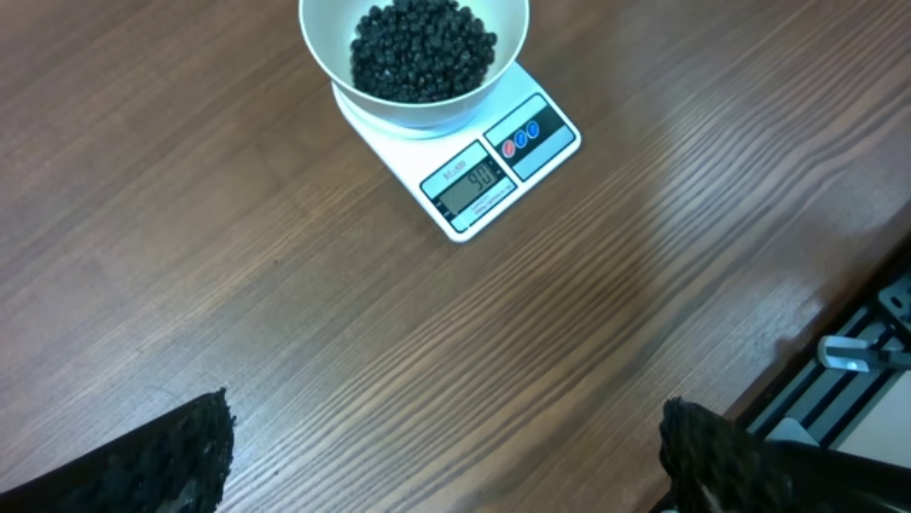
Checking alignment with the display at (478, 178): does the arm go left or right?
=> Right!
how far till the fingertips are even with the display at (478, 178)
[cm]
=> Looks like 31.4 cm.
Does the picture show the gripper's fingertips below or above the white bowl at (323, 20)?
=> In the picture, the gripper's fingertips are below the white bowl at (323, 20).
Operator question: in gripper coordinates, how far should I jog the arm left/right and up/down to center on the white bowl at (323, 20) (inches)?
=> It's 4.1 in to the left and 3.2 in up.
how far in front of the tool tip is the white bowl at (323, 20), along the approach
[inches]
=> Something like 13.0 in.
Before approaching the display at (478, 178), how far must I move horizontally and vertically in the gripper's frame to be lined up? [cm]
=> To center the display at (478, 178) on the tool axis, the gripper moves 1.8 cm to the right and 4.1 cm down.
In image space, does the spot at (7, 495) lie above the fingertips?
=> No.
